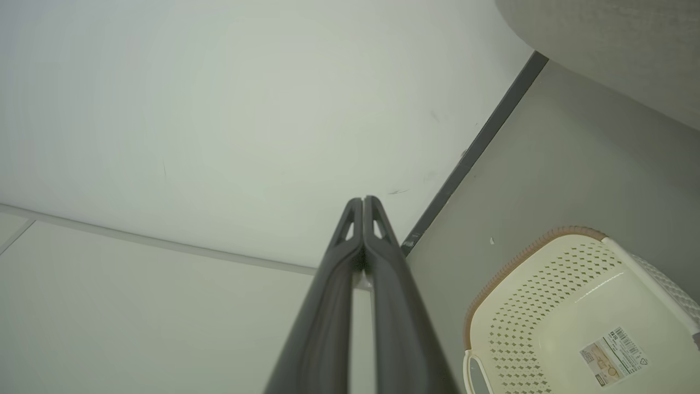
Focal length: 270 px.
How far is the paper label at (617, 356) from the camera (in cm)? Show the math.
Actual size ~ 7.3 cm
Opposite edges: (592, 372), (637, 344)
Apparent size = sqrt((637 - 592)**2 + (372 - 344)**2) = 53 px
Distance = focal length * actual size / apparent size = 270 * 7.3 / 53 = 37.2 cm
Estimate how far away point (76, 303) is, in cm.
65.2
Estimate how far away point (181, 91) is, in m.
0.591
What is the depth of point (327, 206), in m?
0.832
